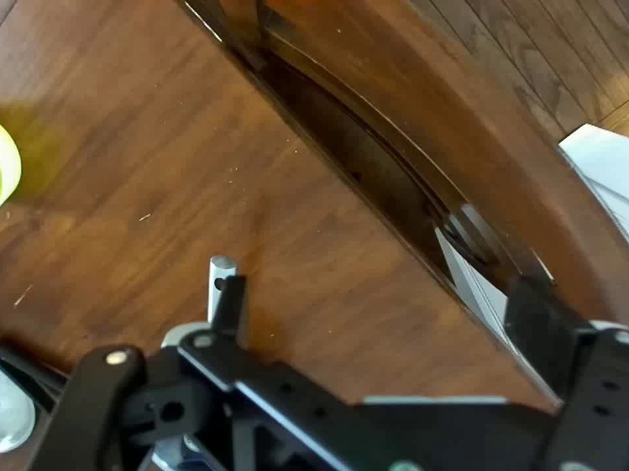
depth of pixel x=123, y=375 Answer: 9.9cm.
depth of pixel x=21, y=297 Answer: 55.7cm.
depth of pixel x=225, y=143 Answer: 47.7cm.
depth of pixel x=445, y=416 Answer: 9.3cm.
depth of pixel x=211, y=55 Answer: 44.6cm.
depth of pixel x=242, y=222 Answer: 50.9cm.
